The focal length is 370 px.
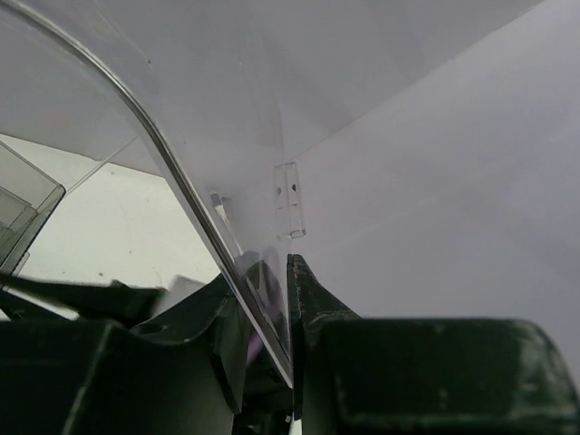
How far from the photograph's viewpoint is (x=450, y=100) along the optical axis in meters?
0.77

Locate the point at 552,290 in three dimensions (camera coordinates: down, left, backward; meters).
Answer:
(0.127, -0.459, -0.643)

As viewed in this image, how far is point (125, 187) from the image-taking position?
0.67 meters

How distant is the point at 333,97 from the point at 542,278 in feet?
1.68

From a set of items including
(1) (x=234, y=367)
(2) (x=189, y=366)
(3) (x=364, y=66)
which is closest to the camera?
(2) (x=189, y=366)

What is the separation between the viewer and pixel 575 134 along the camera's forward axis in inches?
25.68

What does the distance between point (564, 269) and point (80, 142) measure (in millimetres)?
845

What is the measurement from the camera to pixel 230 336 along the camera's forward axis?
0.276 feet

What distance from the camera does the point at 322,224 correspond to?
2.861ft

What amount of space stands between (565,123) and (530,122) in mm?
52

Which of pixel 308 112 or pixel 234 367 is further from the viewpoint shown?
pixel 308 112

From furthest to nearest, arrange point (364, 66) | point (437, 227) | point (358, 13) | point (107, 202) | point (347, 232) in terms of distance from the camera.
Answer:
point (347, 232)
point (437, 227)
point (364, 66)
point (107, 202)
point (358, 13)

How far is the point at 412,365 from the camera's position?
1.25 inches

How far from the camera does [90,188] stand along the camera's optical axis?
0.60 metres

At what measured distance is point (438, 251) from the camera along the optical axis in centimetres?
74.5

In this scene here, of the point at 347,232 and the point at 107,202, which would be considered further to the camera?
the point at 347,232

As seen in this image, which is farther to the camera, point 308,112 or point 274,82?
point 308,112

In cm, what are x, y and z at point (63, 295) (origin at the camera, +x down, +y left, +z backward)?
(5.6, 16.2, -25.8)

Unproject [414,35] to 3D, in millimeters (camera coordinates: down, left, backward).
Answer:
(-329, -225, -666)

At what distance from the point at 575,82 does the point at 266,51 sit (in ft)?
1.82

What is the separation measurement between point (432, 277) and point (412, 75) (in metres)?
0.42

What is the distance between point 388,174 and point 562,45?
384 mm

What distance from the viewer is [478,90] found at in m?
0.74
